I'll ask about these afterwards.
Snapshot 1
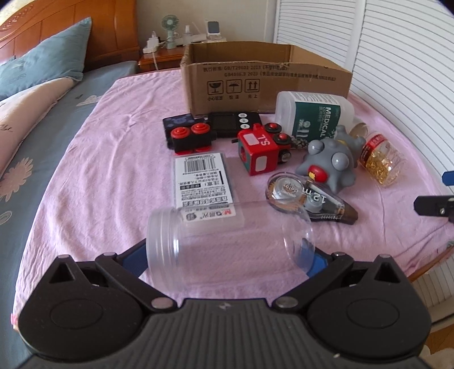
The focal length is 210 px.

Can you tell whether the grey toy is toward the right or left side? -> Right.
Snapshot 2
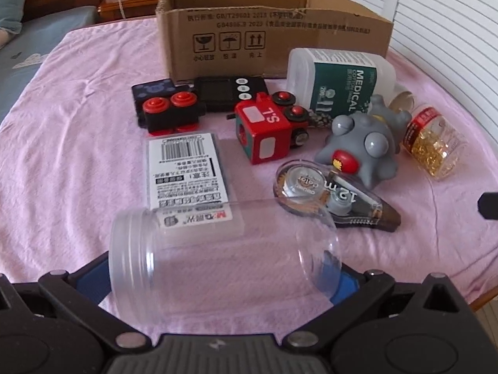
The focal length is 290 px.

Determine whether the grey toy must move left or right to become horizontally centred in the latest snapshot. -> Left.
